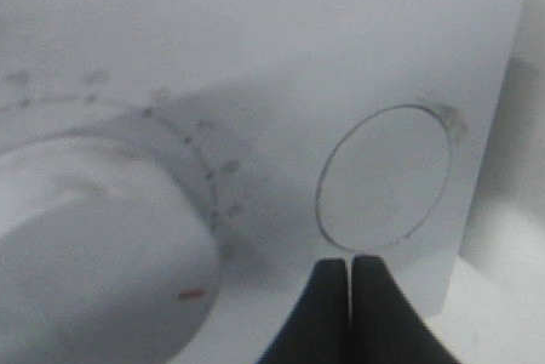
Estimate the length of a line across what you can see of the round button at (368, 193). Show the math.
Physical size ≈ 3.4 cm
Edge pixels: (324, 235), (444, 123)
Apparent size = √((444 − 324)² + (235 − 123)²) = 164 px
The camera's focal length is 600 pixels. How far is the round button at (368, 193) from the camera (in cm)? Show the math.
Distance = focal length × physical size / apparent size = 600 × 3.4 / 164 = 12.4 cm
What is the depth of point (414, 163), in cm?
12.7
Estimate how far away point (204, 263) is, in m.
0.09
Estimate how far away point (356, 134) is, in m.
0.12
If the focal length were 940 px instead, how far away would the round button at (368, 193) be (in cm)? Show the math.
Distance = focal length × physical size / apparent size = 940 × 3.4 / 164 = 19.5 cm
